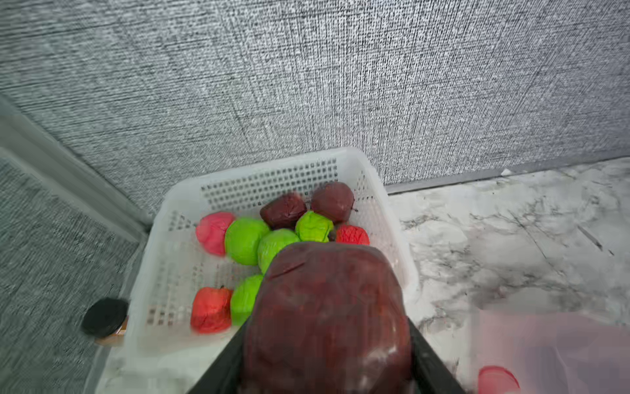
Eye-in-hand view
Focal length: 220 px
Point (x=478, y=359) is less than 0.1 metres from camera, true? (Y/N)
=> N
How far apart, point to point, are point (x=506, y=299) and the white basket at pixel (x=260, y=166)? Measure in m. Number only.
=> 0.435
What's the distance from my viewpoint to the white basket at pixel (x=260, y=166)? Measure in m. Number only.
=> 0.385
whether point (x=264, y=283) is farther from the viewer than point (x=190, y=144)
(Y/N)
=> N
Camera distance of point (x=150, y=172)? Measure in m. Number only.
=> 0.407
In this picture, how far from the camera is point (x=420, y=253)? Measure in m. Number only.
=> 0.384
